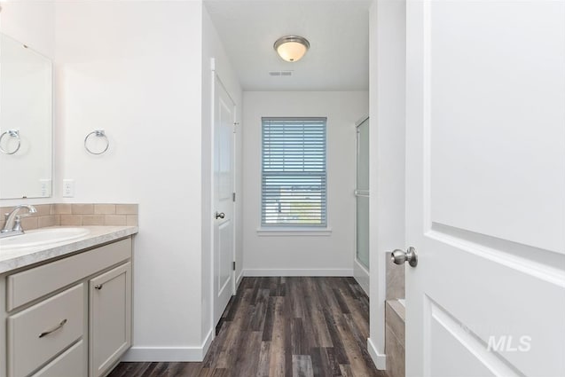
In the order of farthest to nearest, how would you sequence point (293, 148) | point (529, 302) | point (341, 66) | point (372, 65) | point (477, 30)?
point (293, 148), point (341, 66), point (372, 65), point (477, 30), point (529, 302)

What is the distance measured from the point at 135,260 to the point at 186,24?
64.1 inches

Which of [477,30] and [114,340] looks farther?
[114,340]

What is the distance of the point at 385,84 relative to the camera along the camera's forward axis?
1940 millimetres

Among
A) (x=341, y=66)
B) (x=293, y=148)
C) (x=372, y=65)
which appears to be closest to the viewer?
(x=372, y=65)

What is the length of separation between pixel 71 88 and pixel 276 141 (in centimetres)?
242

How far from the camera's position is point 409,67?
972 mm

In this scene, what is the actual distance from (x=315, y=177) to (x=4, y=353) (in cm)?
336

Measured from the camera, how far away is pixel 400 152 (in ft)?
6.37

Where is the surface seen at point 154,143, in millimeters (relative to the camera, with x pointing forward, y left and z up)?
(2009, 863, 306)

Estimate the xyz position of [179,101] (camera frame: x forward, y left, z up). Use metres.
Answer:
(2.00, 0.69, 0.59)

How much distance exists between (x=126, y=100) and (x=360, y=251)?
9.65ft

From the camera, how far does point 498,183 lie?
58cm

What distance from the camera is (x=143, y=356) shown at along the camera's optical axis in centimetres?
197

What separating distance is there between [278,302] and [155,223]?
5.21ft

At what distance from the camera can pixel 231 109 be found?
3171 mm

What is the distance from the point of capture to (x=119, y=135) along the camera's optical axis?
6.59ft

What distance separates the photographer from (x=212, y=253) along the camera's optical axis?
7.57 feet

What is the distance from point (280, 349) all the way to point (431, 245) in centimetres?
170

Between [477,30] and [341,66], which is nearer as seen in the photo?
[477,30]

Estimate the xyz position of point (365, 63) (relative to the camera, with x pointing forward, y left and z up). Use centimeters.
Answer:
(306, -86, 129)

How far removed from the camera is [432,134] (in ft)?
2.71

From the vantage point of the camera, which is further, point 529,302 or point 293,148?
point 293,148
